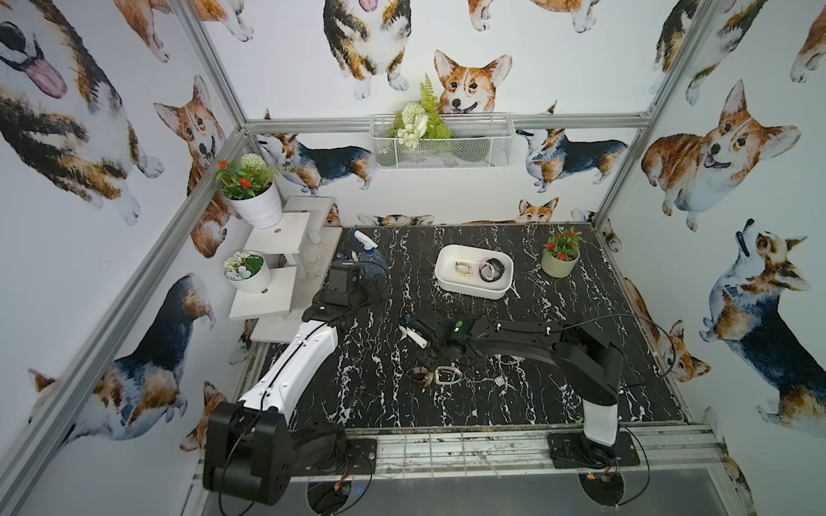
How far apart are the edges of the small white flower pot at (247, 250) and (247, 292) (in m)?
0.109
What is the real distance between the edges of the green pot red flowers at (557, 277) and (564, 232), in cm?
16.8
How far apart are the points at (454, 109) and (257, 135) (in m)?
0.595
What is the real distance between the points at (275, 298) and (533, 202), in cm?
92.9
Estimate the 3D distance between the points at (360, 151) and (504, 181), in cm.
50.4
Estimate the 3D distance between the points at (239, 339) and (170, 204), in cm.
42.0
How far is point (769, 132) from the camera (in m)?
0.651
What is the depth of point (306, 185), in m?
1.128
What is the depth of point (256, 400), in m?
0.434
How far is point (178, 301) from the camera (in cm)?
69.6
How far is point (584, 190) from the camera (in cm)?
116.8
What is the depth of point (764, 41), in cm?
70.4
